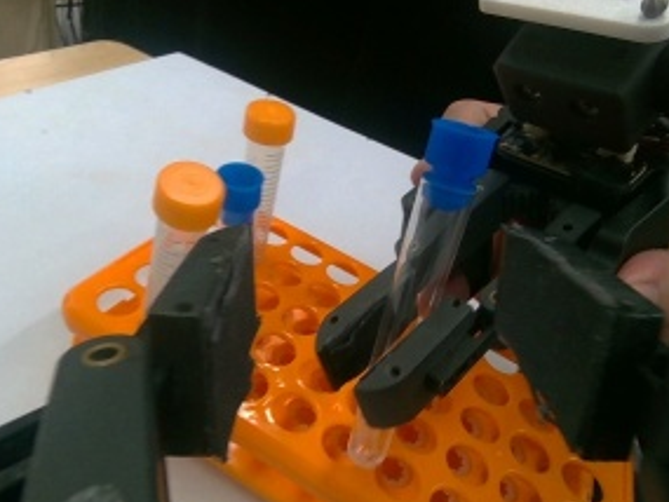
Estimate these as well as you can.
Who's closer to the camera, the surface at (x=254, y=76) or the surface at (x=541, y=315)?
Answer:
The surface at (x=541, y=315) sits closer.
How far is the surface at (x=224, y=31) to the surface at (x=254, y=76)?
Answer:
It's about 13.8 cm.
the depth at the surface at (x=198, y=12)?
Answer:
Roughly 131.3 cm from the viewpoint.
Which of the two, the surface at (x=449, y=221) or the surface at (x=224, y=31), is further from the camera?
Answer:
It's the surface at (x=224, y=31).
From this vantage point, how far off is the surface at (x=646, y=144)?
Answer:
The surface at (x=646, y=144) sits about 16.0 cm away.
